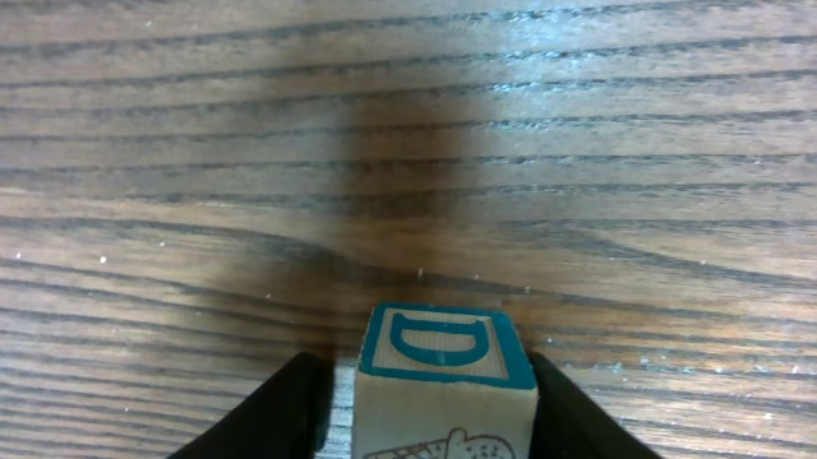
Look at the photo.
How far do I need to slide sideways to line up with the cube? About 0.7 centimetres to the right.
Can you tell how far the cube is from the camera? It's 6.7 centimetres away.
